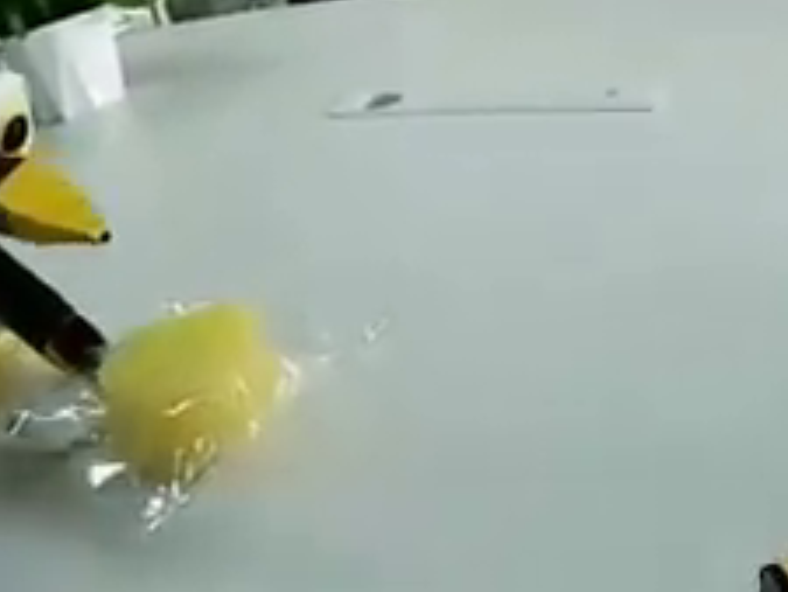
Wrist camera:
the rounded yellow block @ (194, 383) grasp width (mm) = 81
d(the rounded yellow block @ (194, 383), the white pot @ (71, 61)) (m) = 0.694
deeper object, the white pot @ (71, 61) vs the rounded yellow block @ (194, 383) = white pot
